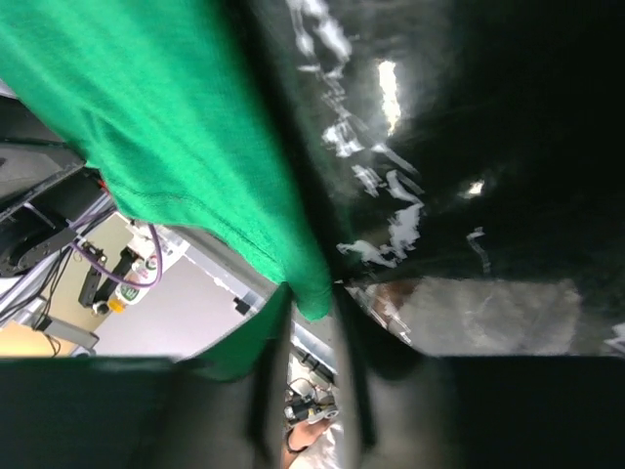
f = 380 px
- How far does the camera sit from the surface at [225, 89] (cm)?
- ~6.7 cm
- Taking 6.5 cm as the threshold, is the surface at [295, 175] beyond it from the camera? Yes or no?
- Yes
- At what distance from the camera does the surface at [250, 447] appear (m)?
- ~0.063 m
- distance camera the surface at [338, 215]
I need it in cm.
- ~9.3 cm
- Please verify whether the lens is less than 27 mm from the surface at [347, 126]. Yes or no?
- No
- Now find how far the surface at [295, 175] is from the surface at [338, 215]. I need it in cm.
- ~1.5 cm
